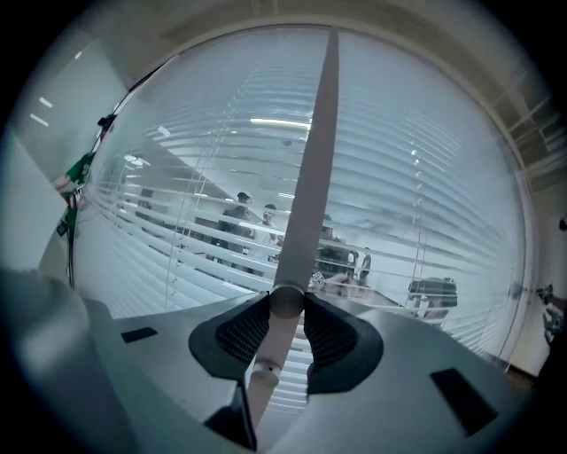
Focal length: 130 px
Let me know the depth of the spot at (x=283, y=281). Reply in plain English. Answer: Looks like 10.4 cm.
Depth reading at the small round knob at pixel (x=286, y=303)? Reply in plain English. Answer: Somewhere near 10.0 cm.
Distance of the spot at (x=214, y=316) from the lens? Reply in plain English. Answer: I'd say 6.3 cm.
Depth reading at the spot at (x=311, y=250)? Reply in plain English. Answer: About 10.9 cm from the camera.
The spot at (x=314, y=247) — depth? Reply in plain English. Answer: I'd estimate 10.9 cm.
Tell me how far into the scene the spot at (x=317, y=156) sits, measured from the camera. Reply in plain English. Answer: It's 11.5 cm away.
